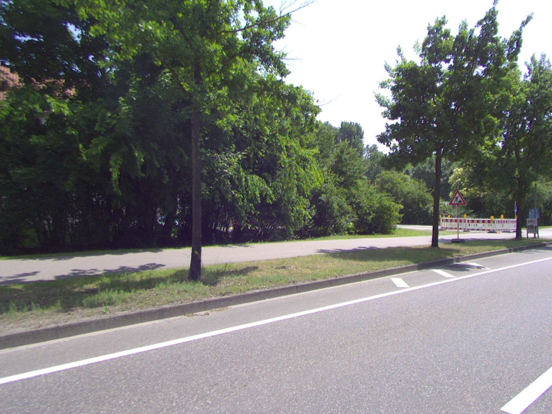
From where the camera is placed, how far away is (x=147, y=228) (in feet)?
57.9

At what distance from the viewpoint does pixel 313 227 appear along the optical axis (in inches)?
899

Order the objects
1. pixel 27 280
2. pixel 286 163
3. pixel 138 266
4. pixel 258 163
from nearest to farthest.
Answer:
1. pixel 27 280
2. pixel 138 266
3. pixel 286 163
4. pixel 258 163

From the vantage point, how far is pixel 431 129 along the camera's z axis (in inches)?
501

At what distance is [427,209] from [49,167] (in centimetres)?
4489

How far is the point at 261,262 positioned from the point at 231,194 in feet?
26.6

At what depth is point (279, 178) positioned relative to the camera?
17.1 metres

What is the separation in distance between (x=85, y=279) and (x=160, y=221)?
9307 mm

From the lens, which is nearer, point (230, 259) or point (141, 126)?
point (230, 259)

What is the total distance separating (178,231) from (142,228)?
2137 mm

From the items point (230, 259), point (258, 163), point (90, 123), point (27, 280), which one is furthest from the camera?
point (258, 163)

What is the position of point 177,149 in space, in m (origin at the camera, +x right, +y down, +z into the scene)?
(-3.35, -1.90, 12.99)

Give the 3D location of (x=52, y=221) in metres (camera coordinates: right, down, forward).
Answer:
(-8.01, 0.50, 13.62)

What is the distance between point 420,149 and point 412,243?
498 cm

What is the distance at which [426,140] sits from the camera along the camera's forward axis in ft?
41.4

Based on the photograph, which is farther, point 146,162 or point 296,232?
point 296,232

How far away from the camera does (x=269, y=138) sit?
1859 cm

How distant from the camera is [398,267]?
947 centimetres

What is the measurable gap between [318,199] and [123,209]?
12627 mm

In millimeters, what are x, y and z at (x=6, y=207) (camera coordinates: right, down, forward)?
(-8429, 24, 11884)

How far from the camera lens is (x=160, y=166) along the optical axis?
586 inches

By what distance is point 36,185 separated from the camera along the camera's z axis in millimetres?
10881

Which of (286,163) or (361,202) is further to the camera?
(361,202)
